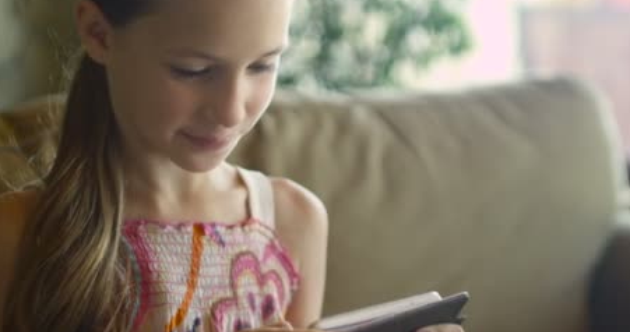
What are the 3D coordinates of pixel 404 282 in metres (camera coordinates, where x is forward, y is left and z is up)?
(1.51, -0.13, -0.17)

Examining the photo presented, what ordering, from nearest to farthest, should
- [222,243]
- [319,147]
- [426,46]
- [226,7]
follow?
1. [226,7]
2. [222,243]
3. [319,147]
4. [426,46]

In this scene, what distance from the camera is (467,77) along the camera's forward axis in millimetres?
2861

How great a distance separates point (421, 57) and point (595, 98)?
69 centimetres

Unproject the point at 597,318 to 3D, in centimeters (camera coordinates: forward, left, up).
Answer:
(171, -48, -26)

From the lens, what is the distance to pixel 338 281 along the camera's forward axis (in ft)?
4.77

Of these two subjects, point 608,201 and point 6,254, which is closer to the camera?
point 6,254

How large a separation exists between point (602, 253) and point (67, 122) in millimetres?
984

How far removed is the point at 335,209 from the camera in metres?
1.48

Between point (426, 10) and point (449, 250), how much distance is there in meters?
0.98

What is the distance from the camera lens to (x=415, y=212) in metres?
1.54

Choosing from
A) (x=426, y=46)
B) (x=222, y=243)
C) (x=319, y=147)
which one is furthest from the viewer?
(x=426, y=46)

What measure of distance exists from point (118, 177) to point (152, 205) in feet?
0.21

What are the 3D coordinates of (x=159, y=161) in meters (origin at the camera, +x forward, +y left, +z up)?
(1.16, 0.18, 0.01)

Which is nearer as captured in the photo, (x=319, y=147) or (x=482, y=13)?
(x=319, y=147)

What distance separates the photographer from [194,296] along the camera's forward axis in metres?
1.15

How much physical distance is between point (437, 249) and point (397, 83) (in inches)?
38.6

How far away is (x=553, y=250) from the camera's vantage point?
1.65 metres

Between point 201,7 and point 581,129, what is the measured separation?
0.94m

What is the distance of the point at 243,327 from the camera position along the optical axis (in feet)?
3.85

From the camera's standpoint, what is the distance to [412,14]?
7.81 feet

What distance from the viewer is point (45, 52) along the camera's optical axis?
257cm

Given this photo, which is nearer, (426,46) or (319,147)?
(319,147)
